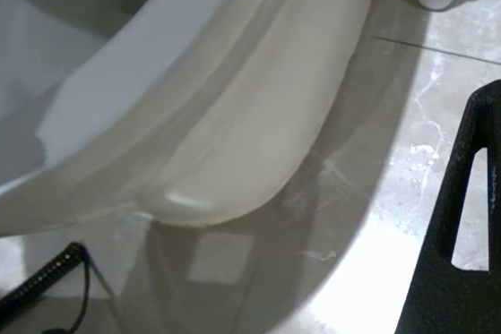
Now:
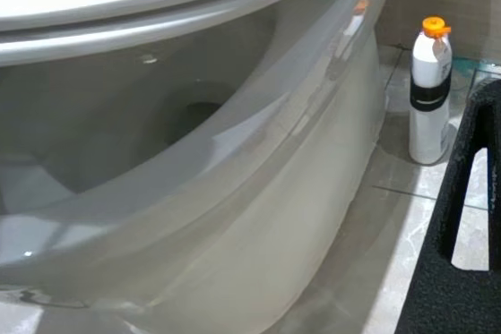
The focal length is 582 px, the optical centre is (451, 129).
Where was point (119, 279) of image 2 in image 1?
[65, 209]
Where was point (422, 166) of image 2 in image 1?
[431, 11]
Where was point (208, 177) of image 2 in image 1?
[145, 95]
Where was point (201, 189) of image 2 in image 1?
[139, 109]
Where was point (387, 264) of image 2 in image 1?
[393, 129]
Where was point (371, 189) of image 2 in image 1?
[373, 41]
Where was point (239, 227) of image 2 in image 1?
[212, 120]
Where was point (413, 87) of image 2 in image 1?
out of view
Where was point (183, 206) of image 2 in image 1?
[120, 132]
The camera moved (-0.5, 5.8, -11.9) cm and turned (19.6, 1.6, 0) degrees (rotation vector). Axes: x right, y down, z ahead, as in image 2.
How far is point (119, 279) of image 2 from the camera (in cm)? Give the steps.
Match in image 1: (65, 209)
Lens distortion: small
With the camera's turn undone = (65, 209) rotated by (-19.6, -1.6, 0) degrees = (-6, 435)
Disparity in y = 435 - 279 = 156 px
Pixels from centre = 435 - 129 = 306 px
Depth = (focal length · move down - pixels from centre · move ahead) / disparity = (582 · 5.8 - 306 · (-11.9)) / 156 = (3375.6 - (-3641.4)) / 156 = 7017 / 156 = 45.0 cm
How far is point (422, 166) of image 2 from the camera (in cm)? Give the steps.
Match in image 1: (431, 11)
Lens distortion: small
With the camera's turn undone = (431, 11) rotated by (-19.6, -1.6, 0) degrees = (415, 212)
Disparity in y = 212 - 166 = 46 px
Pixels from centre = 212 - 129 = 83 px
Depth = (focal length · move down - pixels from centre · move ahead) / disparity = (582 · 5.8 - 83 · (-11.9)) / 46 = (3375.6 - (-987.7)) / 46 = 4363.3 / 46 = 94.9 cm
